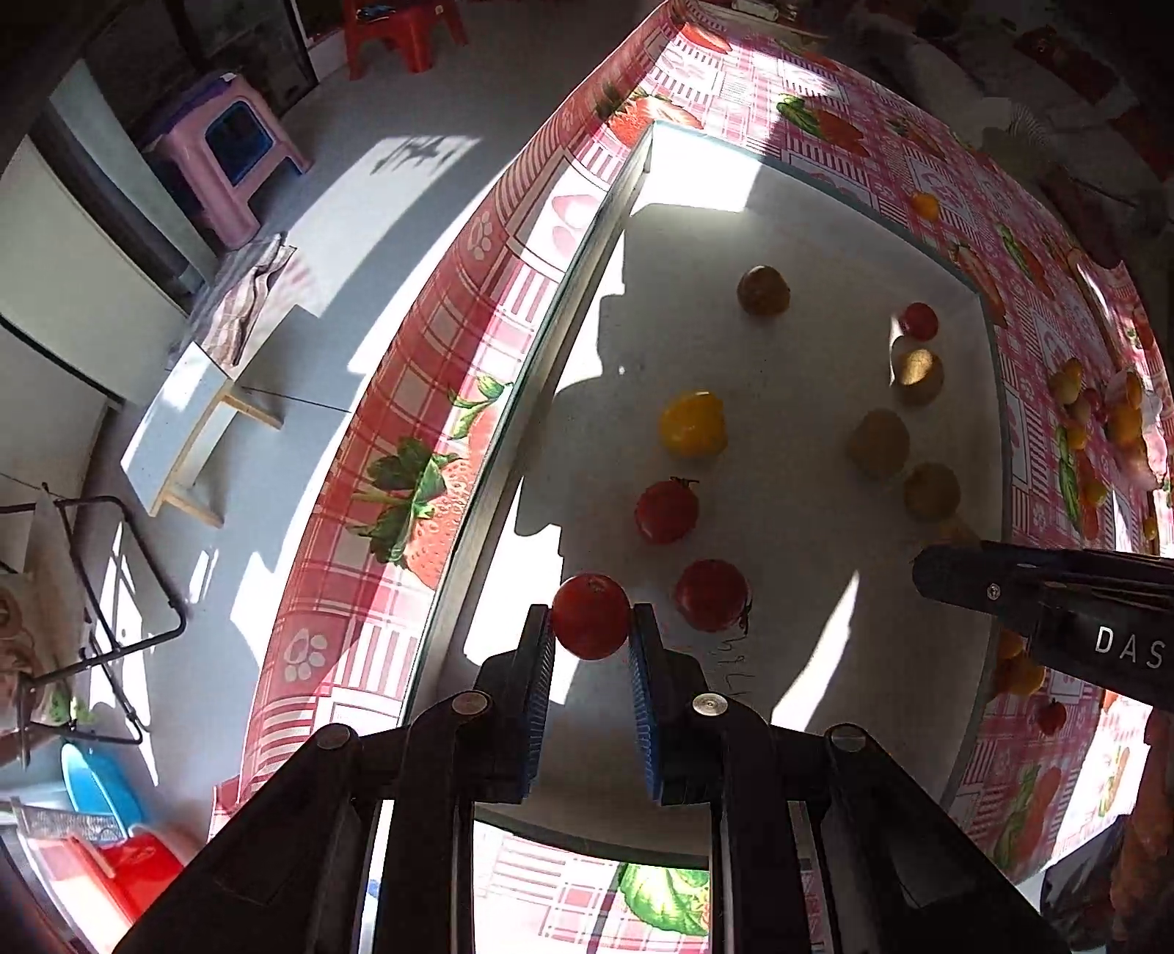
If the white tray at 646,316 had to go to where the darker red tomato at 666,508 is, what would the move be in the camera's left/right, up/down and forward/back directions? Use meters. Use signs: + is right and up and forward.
0.001, -0.077, -0.034
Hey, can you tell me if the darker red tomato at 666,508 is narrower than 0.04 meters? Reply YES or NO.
YES
